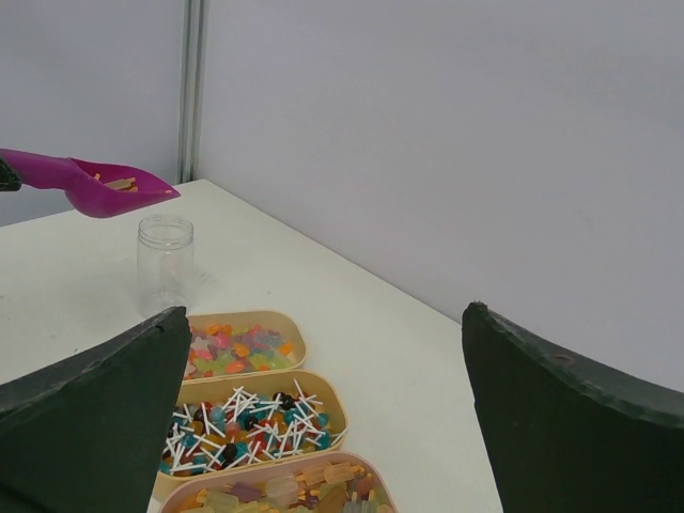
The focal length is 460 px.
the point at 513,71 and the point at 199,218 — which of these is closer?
the point at 513,71

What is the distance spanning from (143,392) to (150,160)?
879 mm

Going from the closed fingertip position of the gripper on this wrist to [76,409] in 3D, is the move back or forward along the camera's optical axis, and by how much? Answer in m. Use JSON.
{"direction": "back", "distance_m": 0.070}

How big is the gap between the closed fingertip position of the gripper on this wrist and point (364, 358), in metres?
0.465

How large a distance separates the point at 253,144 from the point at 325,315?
0.378m

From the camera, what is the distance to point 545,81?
1.798 feet

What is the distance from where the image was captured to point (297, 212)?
2.758 feet

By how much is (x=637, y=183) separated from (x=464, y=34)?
272mm

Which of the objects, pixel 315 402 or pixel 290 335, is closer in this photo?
pixel 315 402

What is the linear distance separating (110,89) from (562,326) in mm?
793

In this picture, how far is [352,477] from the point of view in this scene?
1.342 ft

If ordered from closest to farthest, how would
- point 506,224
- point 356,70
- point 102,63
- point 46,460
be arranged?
point 46,460, point 506,224, point 356,70, point 102,63

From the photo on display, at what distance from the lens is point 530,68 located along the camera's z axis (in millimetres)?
552

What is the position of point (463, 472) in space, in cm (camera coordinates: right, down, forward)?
(12.7, 22.6, 48.2)

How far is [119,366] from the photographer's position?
3.78 inches

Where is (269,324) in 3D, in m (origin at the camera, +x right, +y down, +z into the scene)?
(-0.090, 0.084, 0.571)

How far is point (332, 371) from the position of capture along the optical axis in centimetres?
56.5

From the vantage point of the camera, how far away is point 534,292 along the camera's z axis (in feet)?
2.073

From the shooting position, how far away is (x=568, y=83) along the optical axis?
0.535 meters

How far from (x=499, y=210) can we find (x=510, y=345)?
0.549m

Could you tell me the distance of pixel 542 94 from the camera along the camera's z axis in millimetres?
554

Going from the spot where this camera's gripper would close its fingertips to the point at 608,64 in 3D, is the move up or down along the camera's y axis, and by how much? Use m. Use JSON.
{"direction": "up", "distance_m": 0.228}

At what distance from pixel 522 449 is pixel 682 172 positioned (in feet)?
1.728

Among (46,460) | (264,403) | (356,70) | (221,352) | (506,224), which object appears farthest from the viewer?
(356,70)

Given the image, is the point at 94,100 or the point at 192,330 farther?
the point at 94,100

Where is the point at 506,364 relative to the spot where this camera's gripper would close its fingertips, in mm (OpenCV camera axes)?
(46, 8, -35)

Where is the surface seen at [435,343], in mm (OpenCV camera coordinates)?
(132, 124, 658)
